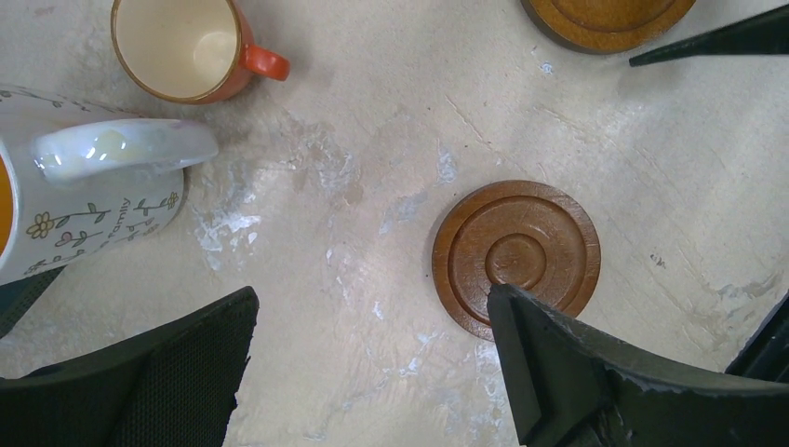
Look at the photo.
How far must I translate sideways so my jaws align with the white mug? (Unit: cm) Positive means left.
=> 11.3
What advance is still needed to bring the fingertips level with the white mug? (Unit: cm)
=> 4.3
